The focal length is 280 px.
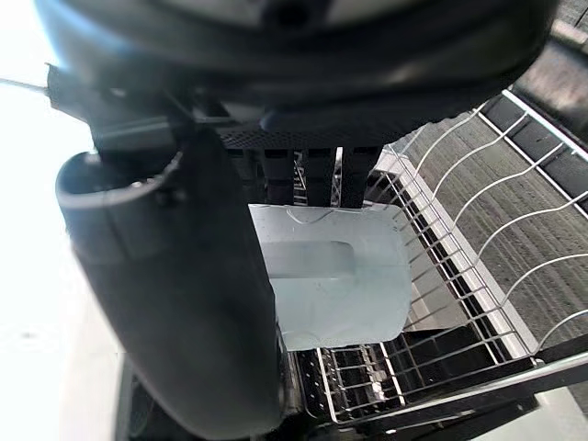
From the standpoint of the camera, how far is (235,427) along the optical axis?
0.07 meters

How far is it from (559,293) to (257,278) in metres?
0.71

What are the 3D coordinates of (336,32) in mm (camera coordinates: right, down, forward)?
(6, -30, 43)

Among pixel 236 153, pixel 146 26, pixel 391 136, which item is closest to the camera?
pixel 146 26

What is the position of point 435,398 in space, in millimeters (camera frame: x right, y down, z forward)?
(115, 144, 230)

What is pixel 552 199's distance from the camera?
569mm

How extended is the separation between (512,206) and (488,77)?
2.424 feet

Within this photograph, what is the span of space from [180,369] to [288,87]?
0.196 feet

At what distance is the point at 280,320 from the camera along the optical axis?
110 mm

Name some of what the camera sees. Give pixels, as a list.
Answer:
- rack wires (458, 266)
- cup (334, 277)

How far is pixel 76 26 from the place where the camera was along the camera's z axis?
0.134ft

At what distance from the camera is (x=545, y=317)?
1.795 feet

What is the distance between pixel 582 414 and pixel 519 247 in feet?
1.06

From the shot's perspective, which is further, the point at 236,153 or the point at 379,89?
the point at 236,153

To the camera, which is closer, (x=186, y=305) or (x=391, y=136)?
(x=186, y=305)

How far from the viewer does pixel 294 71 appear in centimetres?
4.7

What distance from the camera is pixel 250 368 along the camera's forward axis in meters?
0.06

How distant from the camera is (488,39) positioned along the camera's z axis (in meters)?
0.05
